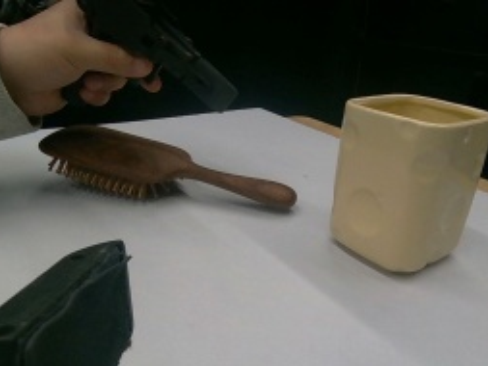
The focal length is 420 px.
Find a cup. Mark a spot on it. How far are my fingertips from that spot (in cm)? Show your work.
Where the fingertips would meet: at (312, 255), depth ≈ 11.2 cm
Cup: at (413, 141), depth ≈ 24.9 cm
Forward = object depth − fingertip depth = 24.9 − 11.2 = 13.7 cm
Right of the fingertips ≈ 7.1 cm
Down from the fingertips ≈ -6.0 cm
Distance = √(forward² + right² + down²) = √(13.7² + 7.1² + (-6.0)²) = 16.6 cm
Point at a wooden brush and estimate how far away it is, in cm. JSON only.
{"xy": [124, 164], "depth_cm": 36.1}
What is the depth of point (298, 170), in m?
0.481
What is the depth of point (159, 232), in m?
0.337
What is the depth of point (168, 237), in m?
0.330
